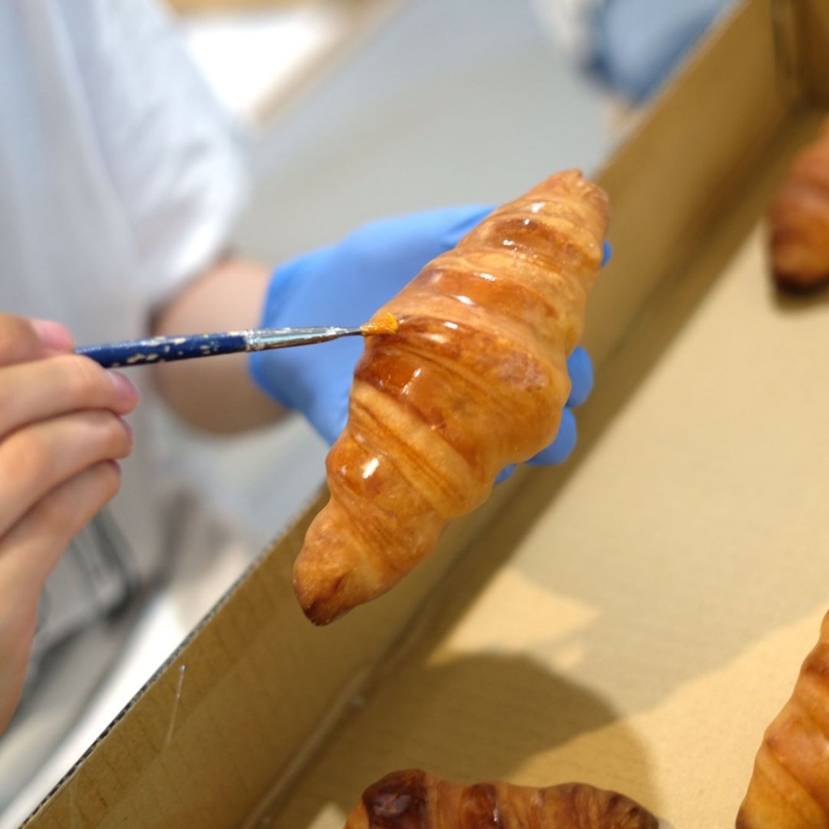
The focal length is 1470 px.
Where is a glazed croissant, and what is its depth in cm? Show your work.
Position in the image: (452, 389)
Edges: (310, 618), (585, 180)
Apparent span = √((585 - 310)² + (618 - 180)²) = 517 px
Physical span ≈ 14.7 cm
Distance from the camera = focal length × physical span / apparent span = 1470 × 14.7 / 517 = 41.8 cm
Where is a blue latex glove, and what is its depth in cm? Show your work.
Position in the image: (354, 303)
Edges: (262, 316), (605, 256)
Apparent span = √((605 - 262)² + (316 - 256)²) = 348 px
Physical span ≈ 12.7 cm
Distance from the camera = focal length × physical span / apparent span = 1470 × 12.7 / 348 = 53.6 cm
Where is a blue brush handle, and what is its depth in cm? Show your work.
Position in the image: (165, 349)
Edges: (75, 352), (246, 341)
Apparent span = √((246 - 75)² + (352 - 341)²) = 171 px
Physical span ≈ 5.2 cm
Distance from the camera = focal length × physical span / apparent span = 1470 × 5.2 / 171 = 44.7 cm
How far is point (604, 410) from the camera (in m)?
0.60
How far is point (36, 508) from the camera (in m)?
0.48
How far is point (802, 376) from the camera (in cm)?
56.7
